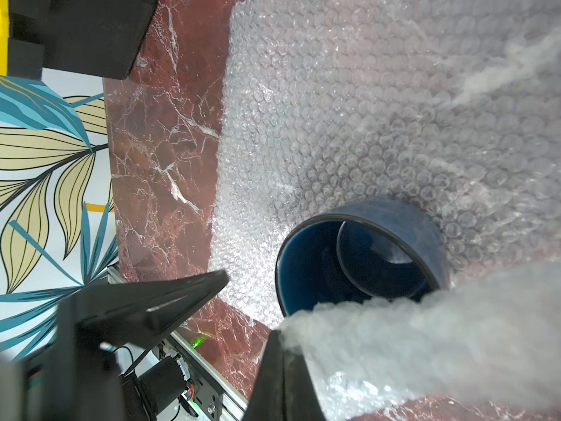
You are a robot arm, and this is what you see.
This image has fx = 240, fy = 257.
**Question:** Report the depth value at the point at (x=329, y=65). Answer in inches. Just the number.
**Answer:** 7.4

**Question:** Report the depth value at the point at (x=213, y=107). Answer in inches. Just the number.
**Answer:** 10.7

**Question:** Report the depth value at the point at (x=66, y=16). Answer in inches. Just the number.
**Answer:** 9.9

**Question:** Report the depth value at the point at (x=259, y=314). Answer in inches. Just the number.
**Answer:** 11.5

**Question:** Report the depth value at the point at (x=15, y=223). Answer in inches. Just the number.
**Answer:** 16.9

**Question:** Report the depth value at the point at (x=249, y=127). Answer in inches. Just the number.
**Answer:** 9.7

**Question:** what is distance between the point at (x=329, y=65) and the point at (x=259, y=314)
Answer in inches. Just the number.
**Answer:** 10.2

